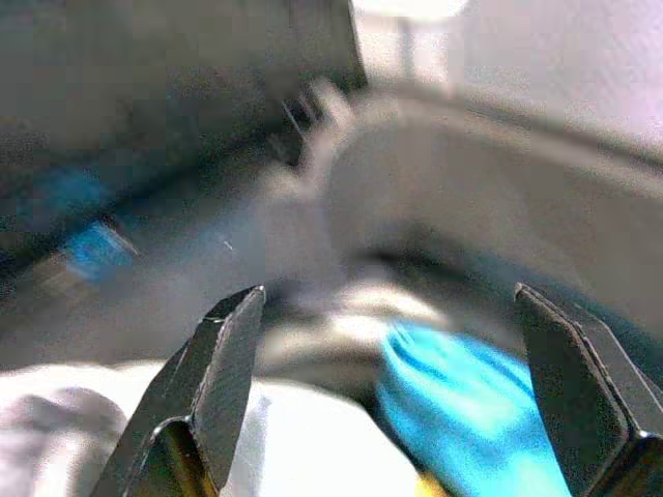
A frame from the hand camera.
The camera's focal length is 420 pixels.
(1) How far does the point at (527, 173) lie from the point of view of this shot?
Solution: About 0.180 meters.
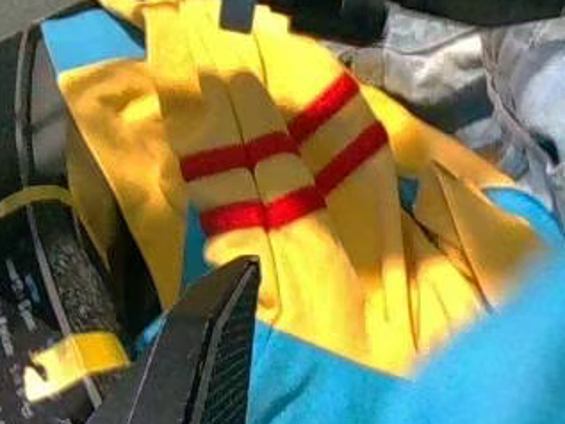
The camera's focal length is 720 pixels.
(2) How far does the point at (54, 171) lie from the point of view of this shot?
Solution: About 0.281 meters.
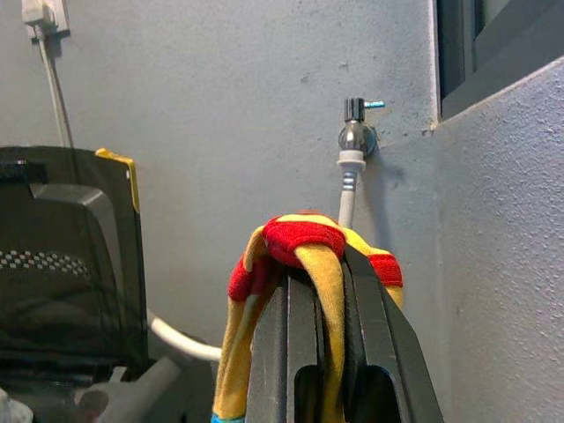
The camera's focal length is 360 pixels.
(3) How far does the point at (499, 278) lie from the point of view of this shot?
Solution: About 0.312 meters.
